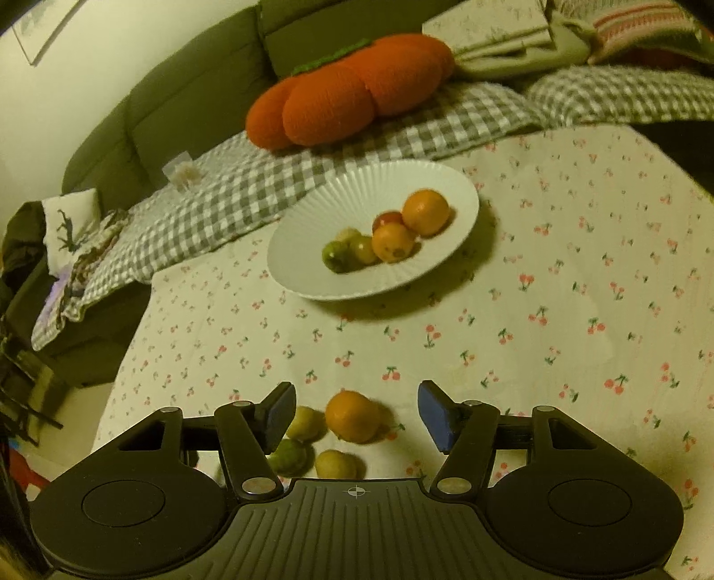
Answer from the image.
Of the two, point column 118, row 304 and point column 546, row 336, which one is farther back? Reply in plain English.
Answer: point column 118, row 304
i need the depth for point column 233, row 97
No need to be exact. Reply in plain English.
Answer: Point column 233, row 97 sits about 78 cm away.
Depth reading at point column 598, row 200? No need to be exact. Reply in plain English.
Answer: Around 25 cm.
